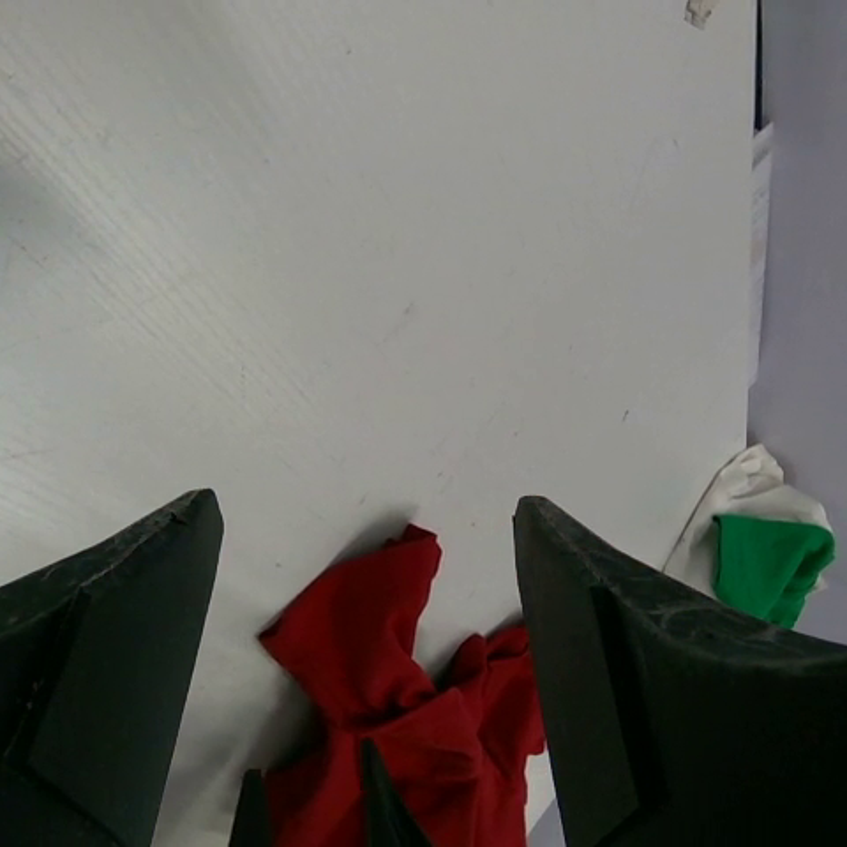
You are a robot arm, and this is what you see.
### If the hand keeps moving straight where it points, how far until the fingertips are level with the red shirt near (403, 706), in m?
0.042

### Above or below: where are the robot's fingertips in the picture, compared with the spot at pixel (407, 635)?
above

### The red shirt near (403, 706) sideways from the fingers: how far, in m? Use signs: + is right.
+0.013

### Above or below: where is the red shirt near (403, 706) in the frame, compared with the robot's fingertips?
below

